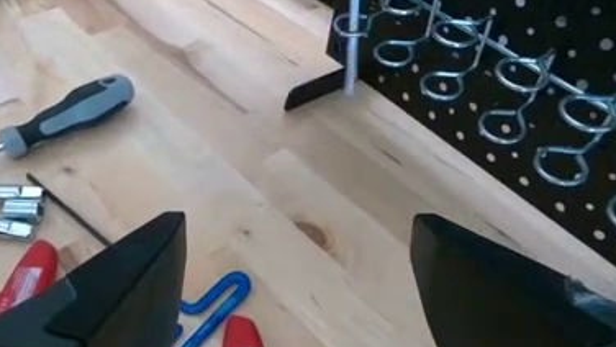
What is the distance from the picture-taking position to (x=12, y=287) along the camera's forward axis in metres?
0.273

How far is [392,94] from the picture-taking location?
1.336 feet

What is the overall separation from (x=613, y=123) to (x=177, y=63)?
0.326 m

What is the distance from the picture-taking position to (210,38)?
0.488m

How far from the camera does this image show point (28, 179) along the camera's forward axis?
34.2cm

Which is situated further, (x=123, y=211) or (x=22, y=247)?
(x=123, y=211)

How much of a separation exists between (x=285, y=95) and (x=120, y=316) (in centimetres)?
38.2

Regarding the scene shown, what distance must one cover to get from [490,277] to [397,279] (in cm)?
25.4

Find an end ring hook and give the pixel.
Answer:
[356, 27]

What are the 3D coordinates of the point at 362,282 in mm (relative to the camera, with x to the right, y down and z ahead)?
(31, 64, 324)

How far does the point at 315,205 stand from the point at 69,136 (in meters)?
0.188

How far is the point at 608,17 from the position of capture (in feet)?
0.911

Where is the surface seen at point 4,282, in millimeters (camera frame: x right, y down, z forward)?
(-174, 63, 289)

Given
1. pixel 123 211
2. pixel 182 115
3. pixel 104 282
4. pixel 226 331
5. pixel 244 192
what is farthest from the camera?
pixel 182 115

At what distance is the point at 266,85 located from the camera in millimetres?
447

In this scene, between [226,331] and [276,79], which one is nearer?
[226,331]

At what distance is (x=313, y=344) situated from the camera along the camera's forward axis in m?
0.293

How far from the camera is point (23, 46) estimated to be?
1.457 ft
